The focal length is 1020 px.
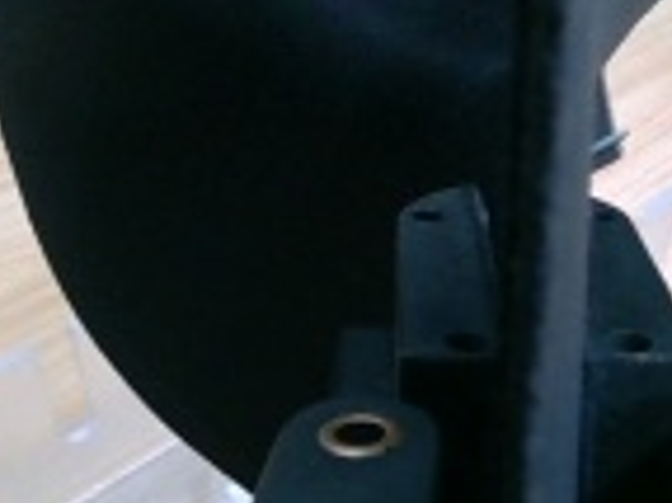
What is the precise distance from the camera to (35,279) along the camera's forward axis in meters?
0.365

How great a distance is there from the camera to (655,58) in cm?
51.0

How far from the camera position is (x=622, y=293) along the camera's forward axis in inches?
3.38

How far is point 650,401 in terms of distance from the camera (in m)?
0.076

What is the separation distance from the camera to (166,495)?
0.278 m
